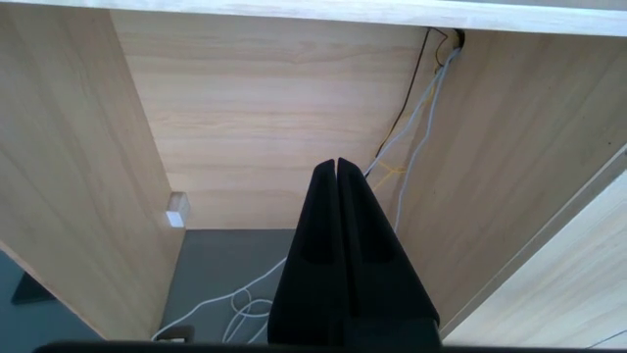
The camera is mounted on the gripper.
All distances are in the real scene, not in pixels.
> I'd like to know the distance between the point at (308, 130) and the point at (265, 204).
approximately 31.9 centimeters
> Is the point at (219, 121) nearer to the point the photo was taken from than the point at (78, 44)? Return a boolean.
false
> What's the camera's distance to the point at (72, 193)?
approximately 55.1 centimeters
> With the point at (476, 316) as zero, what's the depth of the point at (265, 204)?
approximately 42.5 centimeters
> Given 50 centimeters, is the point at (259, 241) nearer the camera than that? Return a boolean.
false
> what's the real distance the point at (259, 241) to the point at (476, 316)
approximately 68.7 centimeters
